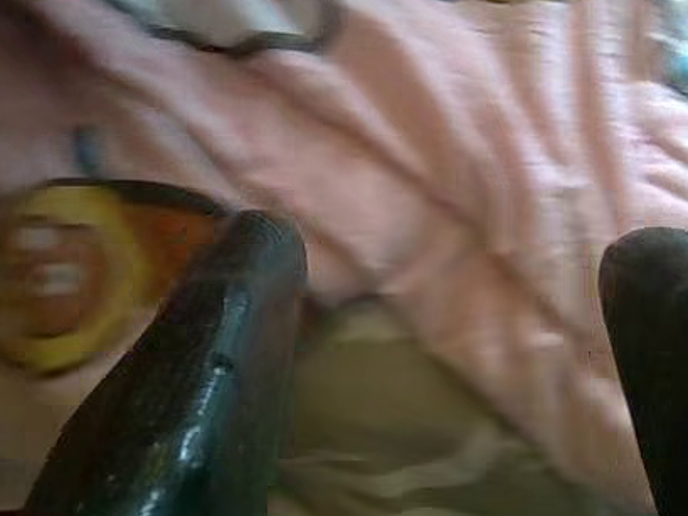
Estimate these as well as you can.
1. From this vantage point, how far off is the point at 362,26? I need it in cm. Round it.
35 centimeters
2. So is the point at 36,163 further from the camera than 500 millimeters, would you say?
no
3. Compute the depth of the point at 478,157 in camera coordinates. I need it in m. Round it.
0.32 meters
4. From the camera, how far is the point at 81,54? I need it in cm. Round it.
30 centimeters
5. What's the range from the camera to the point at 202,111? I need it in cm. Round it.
31 centimeters
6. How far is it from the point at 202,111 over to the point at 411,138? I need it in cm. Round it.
10 centimeters
